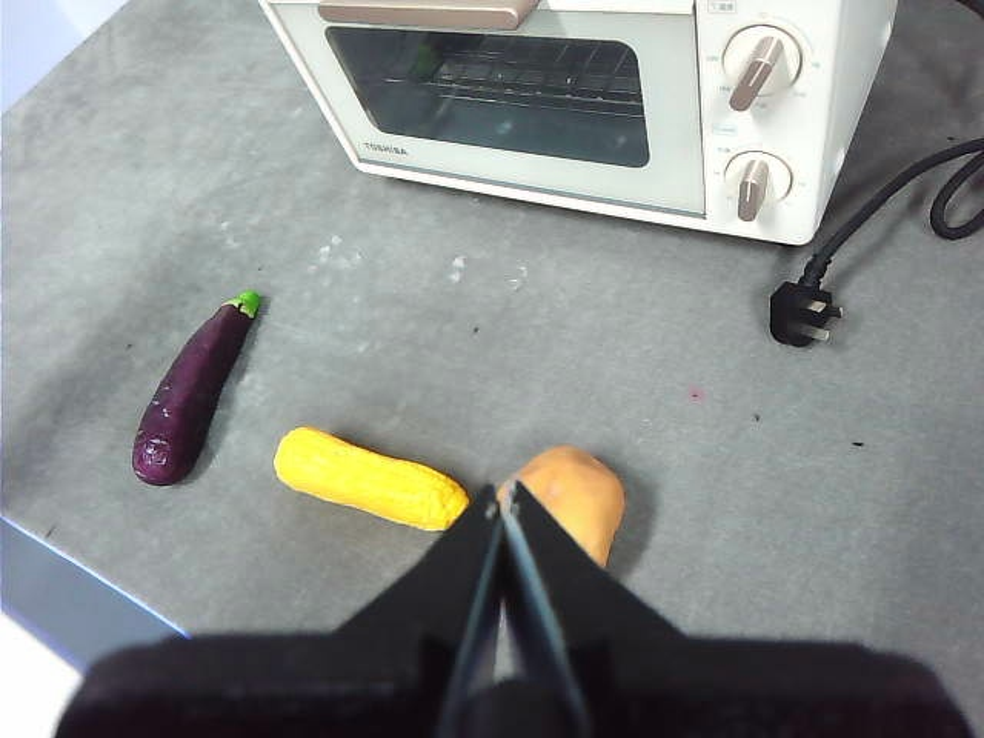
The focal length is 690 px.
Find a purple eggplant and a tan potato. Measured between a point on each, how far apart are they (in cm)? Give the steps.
Purple eggplant: at (176, 422), depth ≈ 46.8 cm
Tan potato: at (578, 491), depth ≈ 34.6 cm
Difference in the image plane ≈ 25.9 cm
Depth difference = 46.8 − 34.6 = 12.2 cm
Distance = √(difference in the image plane² + depth difference²) = √(25.9² + 12.2²) = 28.6 cm
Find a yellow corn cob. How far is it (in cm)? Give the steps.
Position in the image: (319, 465)
Edges: (361, 510), (379, 454)
Size in pixels = √((379 − 361)² + (510 − 454)²) = 59 px
Physical size ≈ 3.4 cm
Depth = focal length × physical size / size in pixels = 690 × 3.4 / 59 = 39.8 cm
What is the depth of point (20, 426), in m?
0.553
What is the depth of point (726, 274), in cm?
45.8
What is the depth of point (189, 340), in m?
0.510
